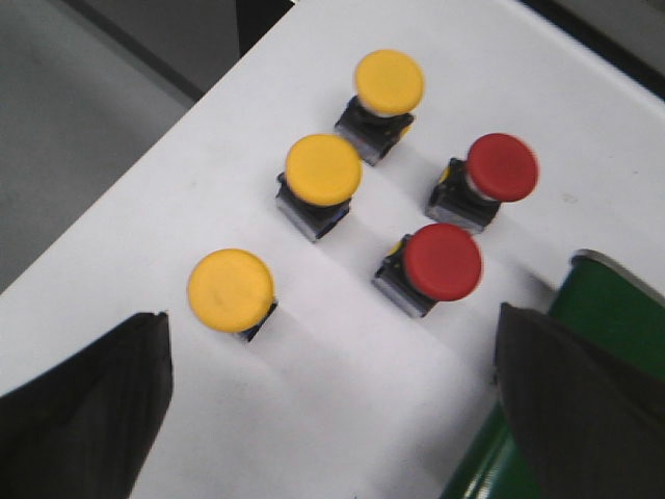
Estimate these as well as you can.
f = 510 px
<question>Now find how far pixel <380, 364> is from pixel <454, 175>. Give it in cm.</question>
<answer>11.8</answer>
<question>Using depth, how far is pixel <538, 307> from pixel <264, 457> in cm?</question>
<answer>18.8</answer>
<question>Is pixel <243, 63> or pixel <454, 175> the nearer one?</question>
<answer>pixel <454, 175></answer>
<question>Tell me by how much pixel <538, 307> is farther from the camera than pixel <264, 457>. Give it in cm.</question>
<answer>4.4</answer>
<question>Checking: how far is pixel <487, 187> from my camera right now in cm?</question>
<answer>26.1</answer>
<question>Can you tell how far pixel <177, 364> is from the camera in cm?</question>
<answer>28.7</answer>
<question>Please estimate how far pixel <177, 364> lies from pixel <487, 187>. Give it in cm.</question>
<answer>19.3</answer>
